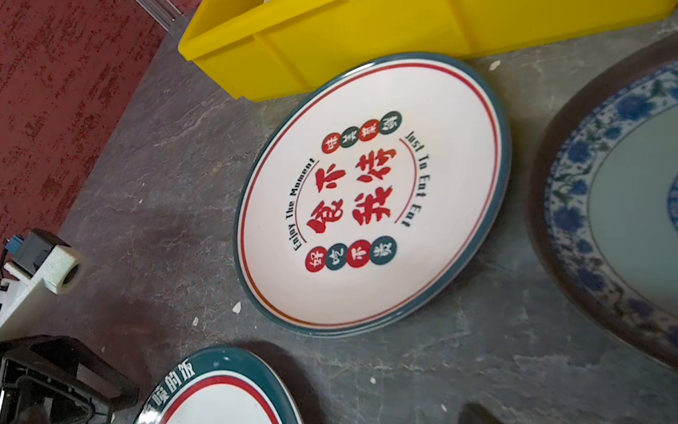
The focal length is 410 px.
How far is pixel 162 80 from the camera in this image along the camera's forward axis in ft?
2.166

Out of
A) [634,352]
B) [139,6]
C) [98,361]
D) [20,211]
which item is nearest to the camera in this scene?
[634,352]

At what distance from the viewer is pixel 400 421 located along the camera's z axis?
224mm

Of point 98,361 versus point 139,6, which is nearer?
point 98,361

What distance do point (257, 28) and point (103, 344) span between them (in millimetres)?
335

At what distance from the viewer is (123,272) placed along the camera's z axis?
1.442 ft

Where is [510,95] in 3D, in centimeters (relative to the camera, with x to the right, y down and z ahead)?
(10.0, -6.7, 28.1)

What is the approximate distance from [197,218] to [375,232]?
0.699 feet

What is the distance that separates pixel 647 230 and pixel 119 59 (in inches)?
33.29

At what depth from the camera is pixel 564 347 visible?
20.6 centimetres

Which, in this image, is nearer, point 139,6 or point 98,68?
point 98,68

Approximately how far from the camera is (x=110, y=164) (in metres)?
0.631

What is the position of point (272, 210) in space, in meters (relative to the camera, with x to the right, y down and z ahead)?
(-0.056, -0.002, 0.333)

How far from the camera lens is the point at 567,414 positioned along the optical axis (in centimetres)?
19.5

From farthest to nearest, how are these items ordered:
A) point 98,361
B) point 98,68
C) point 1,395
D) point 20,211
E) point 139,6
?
point 139,6 → point 98,68 → point 20,211 → point 98,361 → point 1,395

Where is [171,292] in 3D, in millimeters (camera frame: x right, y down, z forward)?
(-161, 73, 372)

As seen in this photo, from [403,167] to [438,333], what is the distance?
104 millimetres

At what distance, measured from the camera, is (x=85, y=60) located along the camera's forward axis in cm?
70.2

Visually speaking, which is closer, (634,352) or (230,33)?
(634,352)

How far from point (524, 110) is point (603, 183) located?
0.210 ft

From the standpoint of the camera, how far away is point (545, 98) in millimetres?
267

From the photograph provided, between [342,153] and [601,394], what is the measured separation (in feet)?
0.653

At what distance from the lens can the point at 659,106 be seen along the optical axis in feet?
0.751
